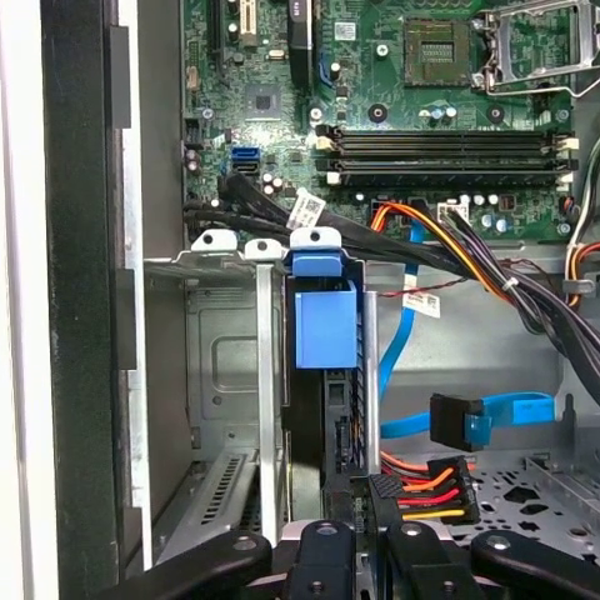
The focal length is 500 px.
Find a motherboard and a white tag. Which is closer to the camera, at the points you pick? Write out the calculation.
Motherboard: at (354, 103), depth ≈ 31.1 cm
White tag: at (424, 303), depth ≈ 27.1 cm
Depths: 27.1 < 31.1
Closer: white tag
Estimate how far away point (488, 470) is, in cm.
32.6
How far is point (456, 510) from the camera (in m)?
0.181
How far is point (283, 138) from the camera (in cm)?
30.9
